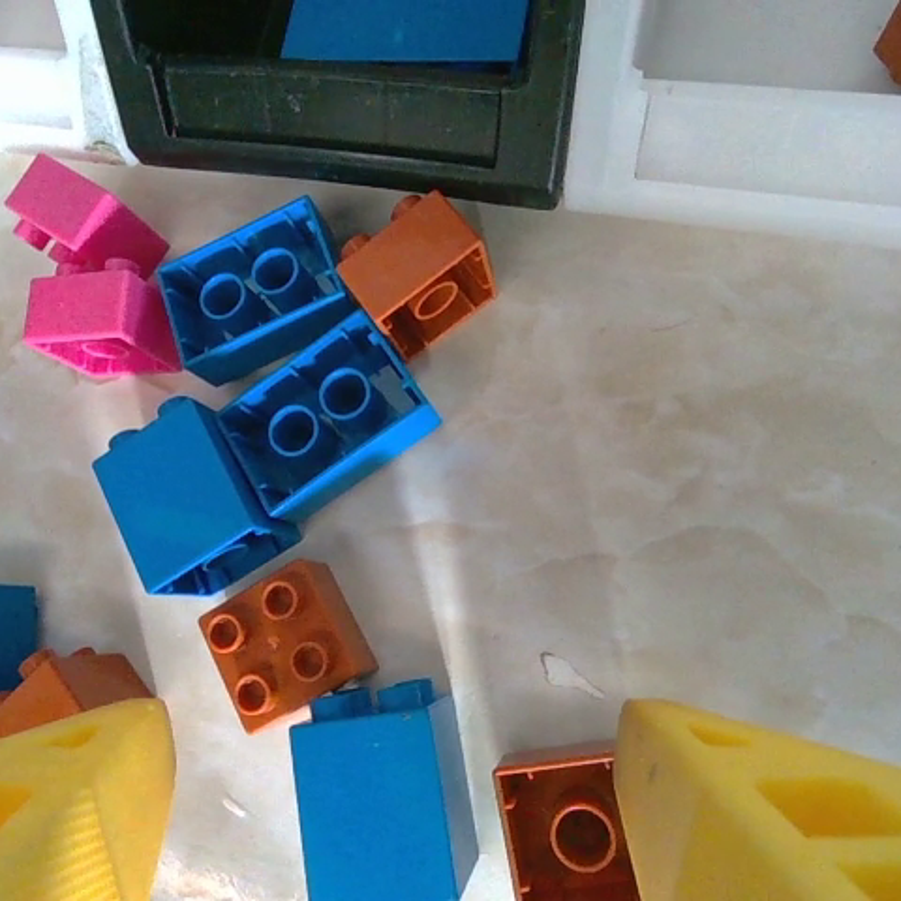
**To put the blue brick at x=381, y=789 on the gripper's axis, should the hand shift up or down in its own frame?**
down

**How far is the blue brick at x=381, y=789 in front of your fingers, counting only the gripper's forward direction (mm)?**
39

